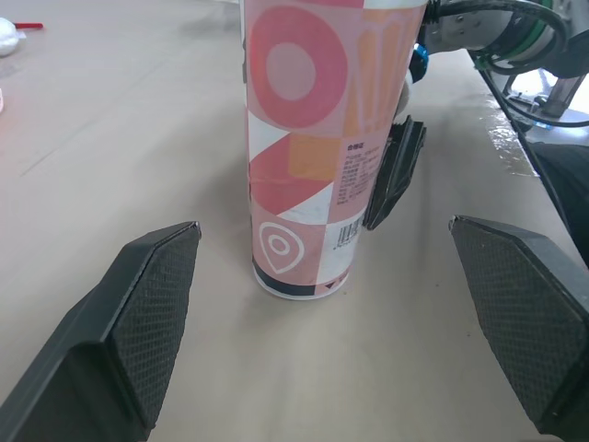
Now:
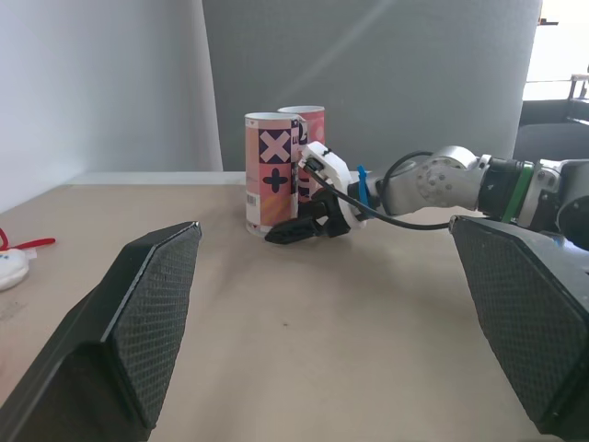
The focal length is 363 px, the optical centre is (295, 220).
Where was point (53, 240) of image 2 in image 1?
[41, 26]
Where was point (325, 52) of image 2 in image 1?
out of view
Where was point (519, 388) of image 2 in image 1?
on the gripper
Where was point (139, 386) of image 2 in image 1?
on the gripper
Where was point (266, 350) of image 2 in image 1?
[239, 122]
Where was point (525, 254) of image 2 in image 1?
on the gripper
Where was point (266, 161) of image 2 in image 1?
out of view
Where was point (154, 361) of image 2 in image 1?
on the gripper
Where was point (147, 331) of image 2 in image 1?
on the gripper
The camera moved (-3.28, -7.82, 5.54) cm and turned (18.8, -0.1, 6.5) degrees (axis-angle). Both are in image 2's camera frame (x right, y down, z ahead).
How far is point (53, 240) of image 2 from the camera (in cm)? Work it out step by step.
Match in image 1: (41, 26)
Lens distortion: small
Without the rotation = (41, 26) rotated by (-18.8, 0.1, -6.5) degrees = (54, 186)
Disparity in y = 186 - 240 = -54 px
Pixels from centre = 186 - 220 = -34 px
Depth = (focal length * move down - pixels from centre * move ahead) / disparity = (363 * (-7.82) - (-34) * 5.54) / (-54) = (-2838.66 - (-188.36)) / (-54) = -2650.3 / (-54) = 49.1 cm
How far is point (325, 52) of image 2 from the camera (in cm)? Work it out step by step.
Match in image 1: out of view, so can't triangulate
Depth by eye ≈ 94.3 cm
